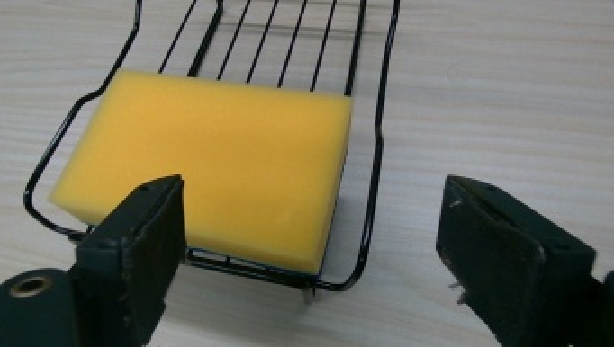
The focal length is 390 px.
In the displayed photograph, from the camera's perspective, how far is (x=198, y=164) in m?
0.161

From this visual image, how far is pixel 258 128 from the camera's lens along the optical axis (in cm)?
16.7

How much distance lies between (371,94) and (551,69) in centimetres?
11.1

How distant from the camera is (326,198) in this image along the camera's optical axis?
0.152 m

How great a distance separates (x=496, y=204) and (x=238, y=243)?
9.1cm

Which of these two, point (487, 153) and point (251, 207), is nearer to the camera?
point (251, 207)

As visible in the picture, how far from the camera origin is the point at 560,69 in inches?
9.87

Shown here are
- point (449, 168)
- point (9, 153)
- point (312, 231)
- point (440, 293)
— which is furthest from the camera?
point (9, 153)

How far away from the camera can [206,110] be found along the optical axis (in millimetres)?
172

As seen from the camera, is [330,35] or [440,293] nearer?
[440,293]

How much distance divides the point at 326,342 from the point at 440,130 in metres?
0.135

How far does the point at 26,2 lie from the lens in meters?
0.319

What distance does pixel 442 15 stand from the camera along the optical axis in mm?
279

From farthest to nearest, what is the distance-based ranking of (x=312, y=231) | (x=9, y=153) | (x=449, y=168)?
(x=9, y=153), (x=449, y=168), (x=312, y=231)

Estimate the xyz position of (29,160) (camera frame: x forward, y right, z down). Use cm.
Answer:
(24.0, -18.0, -0.8)

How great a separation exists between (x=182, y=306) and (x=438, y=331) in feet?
0.402

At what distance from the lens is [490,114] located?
237 mm

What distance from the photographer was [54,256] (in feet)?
0.681

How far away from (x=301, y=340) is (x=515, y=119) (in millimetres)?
173

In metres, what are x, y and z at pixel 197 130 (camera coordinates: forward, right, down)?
(0.168, -0.048, -0.019)

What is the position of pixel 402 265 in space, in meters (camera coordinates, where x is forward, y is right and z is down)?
(0.197, 0.047, 0.045)

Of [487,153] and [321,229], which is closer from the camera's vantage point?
[321,229]

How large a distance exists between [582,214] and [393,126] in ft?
0.342
